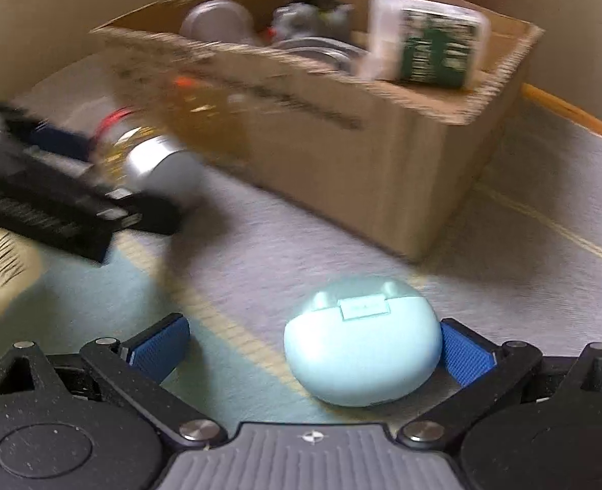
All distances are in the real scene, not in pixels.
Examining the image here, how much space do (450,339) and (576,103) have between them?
988mm

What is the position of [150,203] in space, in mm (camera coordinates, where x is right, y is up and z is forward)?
(-66, 18, 157)

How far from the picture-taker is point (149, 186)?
16.5 cm

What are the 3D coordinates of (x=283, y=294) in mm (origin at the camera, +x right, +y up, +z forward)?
(-8, -21, 165)

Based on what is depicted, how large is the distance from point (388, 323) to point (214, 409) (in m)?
0.07

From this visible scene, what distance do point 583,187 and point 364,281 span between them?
0.658 ft

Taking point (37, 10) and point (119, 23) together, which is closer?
point (119, 23)

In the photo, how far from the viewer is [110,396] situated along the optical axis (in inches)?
2.81

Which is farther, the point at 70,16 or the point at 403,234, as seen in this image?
the point at 70,16

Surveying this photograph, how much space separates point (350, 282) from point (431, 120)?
0.199ft

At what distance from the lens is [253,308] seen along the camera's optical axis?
0.16 metres

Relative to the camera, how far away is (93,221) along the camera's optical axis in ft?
0.36

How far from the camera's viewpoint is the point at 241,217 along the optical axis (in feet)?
0.64

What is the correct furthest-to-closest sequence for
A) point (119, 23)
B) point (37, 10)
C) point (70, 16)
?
point (70, 16), point (37, 10), point (119, 23)

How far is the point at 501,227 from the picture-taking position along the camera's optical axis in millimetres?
187

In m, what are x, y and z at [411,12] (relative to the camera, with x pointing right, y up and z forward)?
(0.074, 0.156, 0.214)

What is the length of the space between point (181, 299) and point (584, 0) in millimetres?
1004

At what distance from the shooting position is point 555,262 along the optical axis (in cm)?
17.1

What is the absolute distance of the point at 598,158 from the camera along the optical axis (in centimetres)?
23.2

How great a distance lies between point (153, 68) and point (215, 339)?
0.501 feet

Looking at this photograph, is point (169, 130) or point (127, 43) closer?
point (127, 43)

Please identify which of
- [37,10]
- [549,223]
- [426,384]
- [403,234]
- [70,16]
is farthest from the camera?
[70,16]

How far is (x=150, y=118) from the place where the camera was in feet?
0.75
